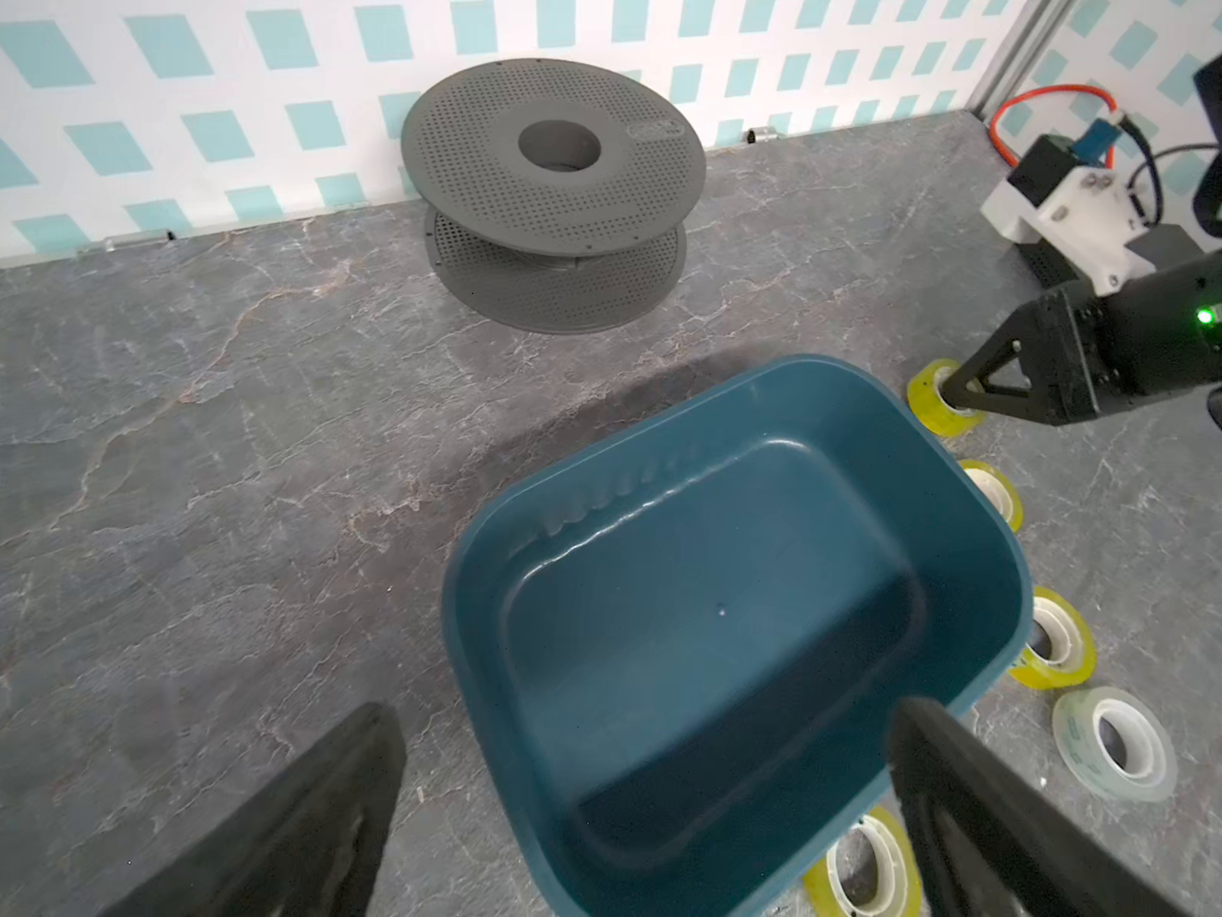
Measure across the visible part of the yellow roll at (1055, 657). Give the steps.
Actual span ≈ 4.8 cm
Edge pixels: (1045, 689), (1072, 606)
Span in the image = sqrt((1072 - 1045)^2 + (689 - 606)^2) = 87 px
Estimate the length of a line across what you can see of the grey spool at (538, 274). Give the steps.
Actual span ≈ 17.3 cm
Edge pixels: (434, 268), (675, 282)
Span in the image = sqrt((675 - 434)^2 + (282 - 268)^2) = 241 px
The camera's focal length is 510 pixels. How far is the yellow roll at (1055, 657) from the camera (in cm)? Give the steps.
Distance = focal length * actual span / span in the image = 510 * 4.8 / 87 = 28.1 cm
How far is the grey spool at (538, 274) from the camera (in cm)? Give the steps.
Distance = focal length * actual span / span in the image = 510 * 17.3 / 241 = 36.6 cm
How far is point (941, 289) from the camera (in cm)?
42.8
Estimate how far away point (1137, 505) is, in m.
0.346
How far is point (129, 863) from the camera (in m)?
0.199
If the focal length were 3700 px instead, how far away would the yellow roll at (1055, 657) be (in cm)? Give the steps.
Distance = focal length * actual span / span in the image = 3700 * 4.8 / 87 = 204.1 cm
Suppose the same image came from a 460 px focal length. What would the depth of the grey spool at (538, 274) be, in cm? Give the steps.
Distance = focal length * actual span / span in the image = 460 * 17.3 / 241 = 33.0 cm
